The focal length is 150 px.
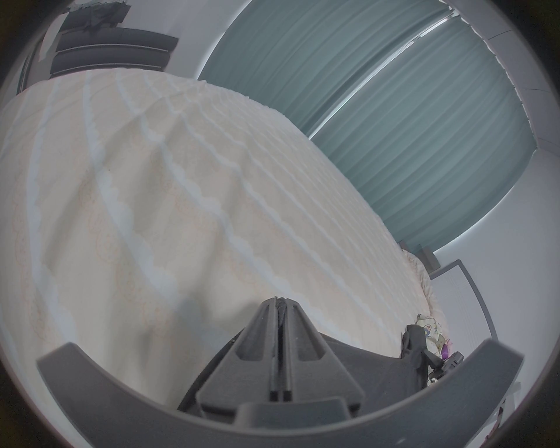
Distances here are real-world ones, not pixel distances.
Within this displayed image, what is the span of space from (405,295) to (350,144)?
1.187 metres

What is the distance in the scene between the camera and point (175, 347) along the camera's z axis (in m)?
0.066

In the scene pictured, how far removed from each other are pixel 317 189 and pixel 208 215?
31.7 cm

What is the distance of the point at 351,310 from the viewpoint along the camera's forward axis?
7.82 inches

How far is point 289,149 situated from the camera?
45.6 centimetres

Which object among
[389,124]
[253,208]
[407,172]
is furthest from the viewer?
[407,172]

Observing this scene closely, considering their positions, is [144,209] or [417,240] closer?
[144,209]

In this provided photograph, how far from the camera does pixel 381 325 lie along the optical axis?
22.7 centimetres

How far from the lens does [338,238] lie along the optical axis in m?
0.303

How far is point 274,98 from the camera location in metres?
1.148

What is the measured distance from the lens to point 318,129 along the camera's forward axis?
1.170 m

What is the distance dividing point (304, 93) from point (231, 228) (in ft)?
4.827

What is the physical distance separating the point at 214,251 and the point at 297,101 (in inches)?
58.67

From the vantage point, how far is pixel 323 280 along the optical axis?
7.74 inches

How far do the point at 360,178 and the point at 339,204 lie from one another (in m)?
1.015

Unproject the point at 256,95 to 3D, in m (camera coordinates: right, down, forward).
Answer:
(-0.222, -1.230, 1.180)

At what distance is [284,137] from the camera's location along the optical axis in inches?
20.53

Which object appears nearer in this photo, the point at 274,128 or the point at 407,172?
the point at 274,128

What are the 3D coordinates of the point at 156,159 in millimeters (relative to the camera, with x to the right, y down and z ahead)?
(-130, -67, 126)

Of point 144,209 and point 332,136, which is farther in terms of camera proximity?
point 332,136

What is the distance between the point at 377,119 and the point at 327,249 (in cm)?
134.8

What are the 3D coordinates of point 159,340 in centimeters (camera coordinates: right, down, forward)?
(-7.3, 7.1, 6.2)

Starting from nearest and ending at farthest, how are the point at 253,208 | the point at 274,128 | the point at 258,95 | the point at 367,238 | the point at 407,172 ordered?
the point at 253,208, the point at 367,238, the point at 274,128, the point at 407,172, the point at 258,95
